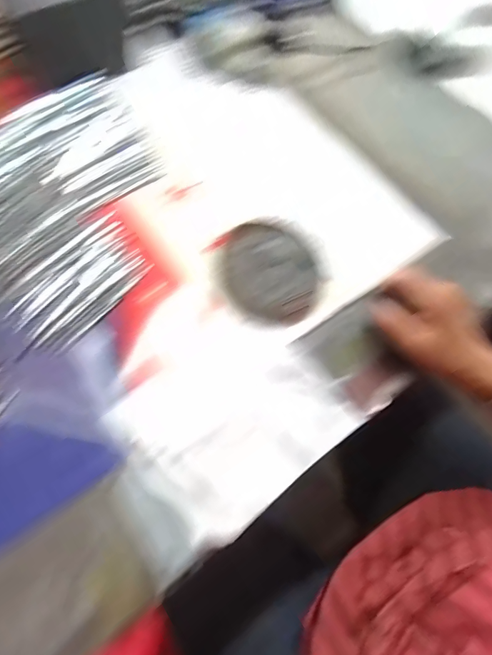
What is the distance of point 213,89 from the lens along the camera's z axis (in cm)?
57.9

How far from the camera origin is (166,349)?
40.3cm

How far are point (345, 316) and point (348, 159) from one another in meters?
0.23

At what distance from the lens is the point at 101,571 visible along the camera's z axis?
320 mm

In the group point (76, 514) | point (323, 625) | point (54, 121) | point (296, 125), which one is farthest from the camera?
point (296, 125)

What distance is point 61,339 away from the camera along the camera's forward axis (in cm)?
39.0

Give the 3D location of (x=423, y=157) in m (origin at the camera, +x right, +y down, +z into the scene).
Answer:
(0.250, -0.239, 0.584)

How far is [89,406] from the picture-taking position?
1.214ft

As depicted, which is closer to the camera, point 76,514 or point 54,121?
point 76,514

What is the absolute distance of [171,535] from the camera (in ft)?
1.06

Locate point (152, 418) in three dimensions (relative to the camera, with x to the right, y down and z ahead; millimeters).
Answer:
(-82, 80, 365)

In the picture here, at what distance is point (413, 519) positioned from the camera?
0.45 meters

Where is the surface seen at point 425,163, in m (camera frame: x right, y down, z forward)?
(0.252, -0.231, 0.587)

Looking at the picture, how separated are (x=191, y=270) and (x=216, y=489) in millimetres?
221

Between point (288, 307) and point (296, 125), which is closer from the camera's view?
point (288, 307)

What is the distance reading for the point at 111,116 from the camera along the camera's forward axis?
0.49 meters

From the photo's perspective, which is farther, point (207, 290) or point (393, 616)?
point (207, 290)

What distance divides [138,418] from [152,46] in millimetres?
534

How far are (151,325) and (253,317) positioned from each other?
0.334ft

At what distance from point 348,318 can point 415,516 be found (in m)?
0.23

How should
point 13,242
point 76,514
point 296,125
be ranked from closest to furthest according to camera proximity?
point 76,514, point 13,242, point 296,125

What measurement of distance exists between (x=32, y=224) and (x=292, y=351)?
29.6 cm

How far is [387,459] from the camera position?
59.5cm
